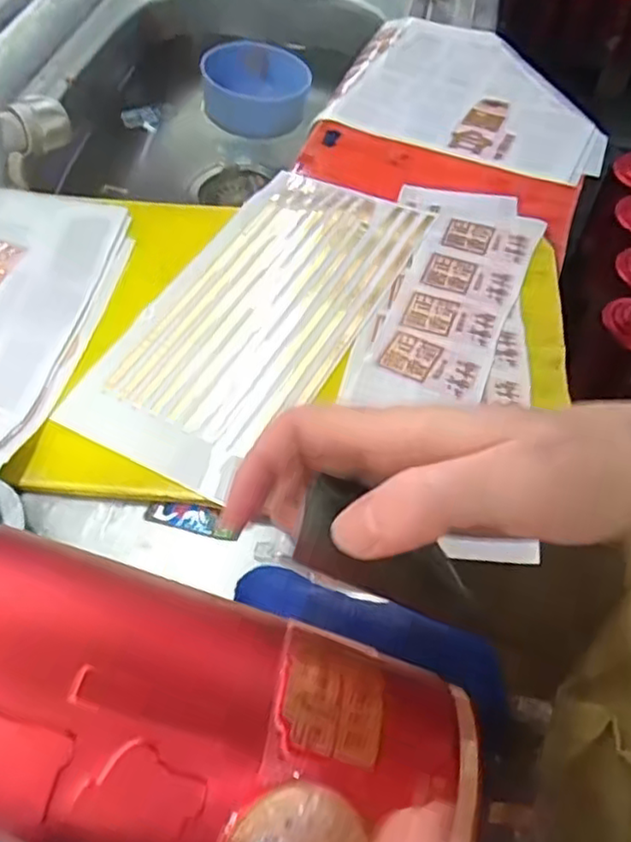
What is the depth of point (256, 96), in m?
0.661
